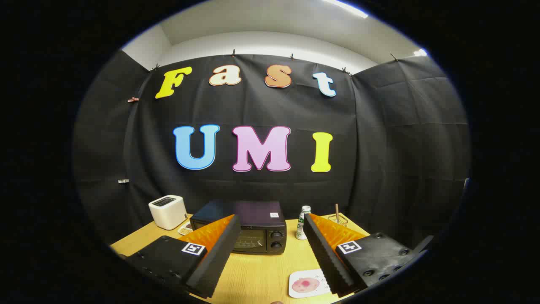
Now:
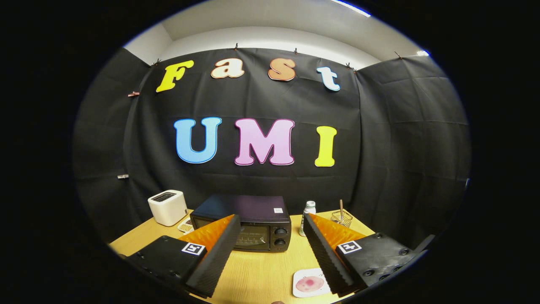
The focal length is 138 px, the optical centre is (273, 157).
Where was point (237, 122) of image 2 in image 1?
[234, 130]
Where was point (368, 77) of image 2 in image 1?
[364, 81]
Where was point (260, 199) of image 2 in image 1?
[257, 204]
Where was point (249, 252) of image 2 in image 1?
[247, 255]
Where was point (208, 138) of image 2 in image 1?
[206, 145]
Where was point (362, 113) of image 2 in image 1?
[358, 118]
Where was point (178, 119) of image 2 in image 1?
[177, 126]
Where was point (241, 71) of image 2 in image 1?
[238, 79]
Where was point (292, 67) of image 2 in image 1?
[288, 74]
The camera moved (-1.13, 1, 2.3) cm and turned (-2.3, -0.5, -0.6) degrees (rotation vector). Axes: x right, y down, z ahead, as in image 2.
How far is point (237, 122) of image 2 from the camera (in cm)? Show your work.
In image 1: (234, 130)
Lens distortion: too large to triangulate
Depth by eye ≈ 80.1 cm
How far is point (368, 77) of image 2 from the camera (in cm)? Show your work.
In image 1: (364, 81)
Lens distortion: too large to triangulate
Depth by eye ≈ 90.8 cm
